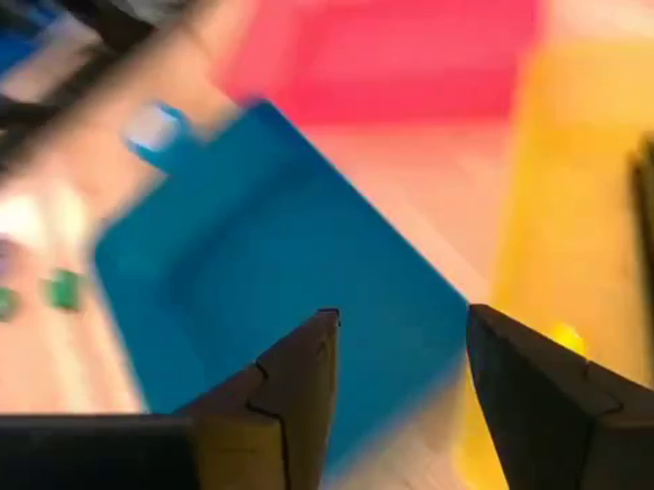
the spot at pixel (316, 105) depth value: 36 centimetres
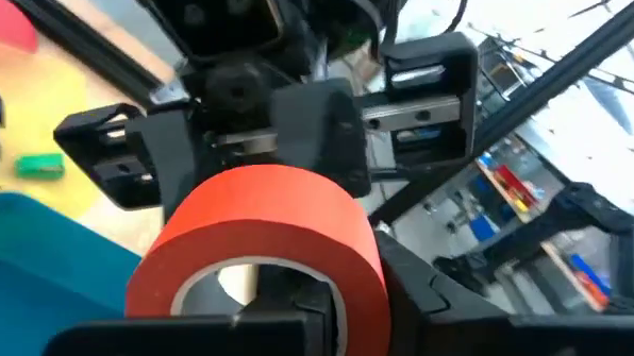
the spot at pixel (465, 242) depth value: 441 centimetres
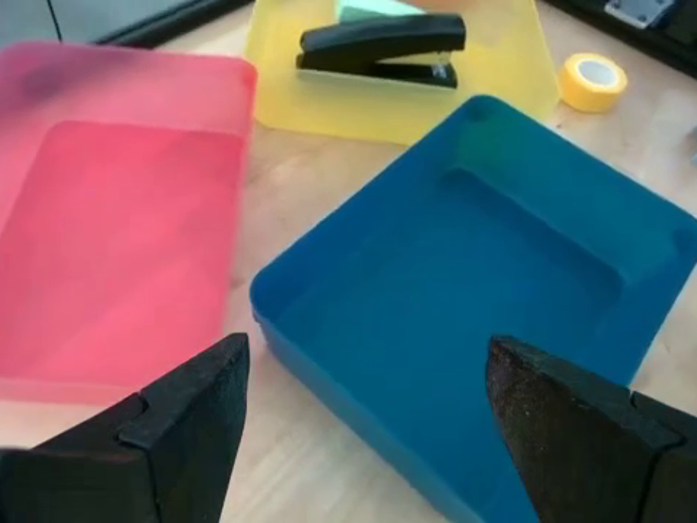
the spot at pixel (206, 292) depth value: 32 centimetres
